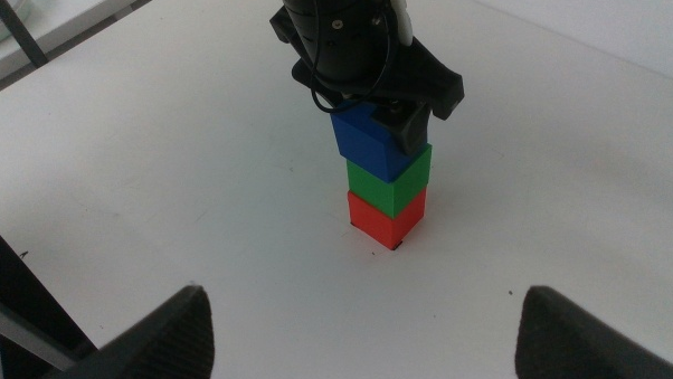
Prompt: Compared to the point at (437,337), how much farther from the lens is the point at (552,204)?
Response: about 0.064 metres

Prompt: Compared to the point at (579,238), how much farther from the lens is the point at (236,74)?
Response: about 0.170 metres

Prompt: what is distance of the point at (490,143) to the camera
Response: about 0.530 metres

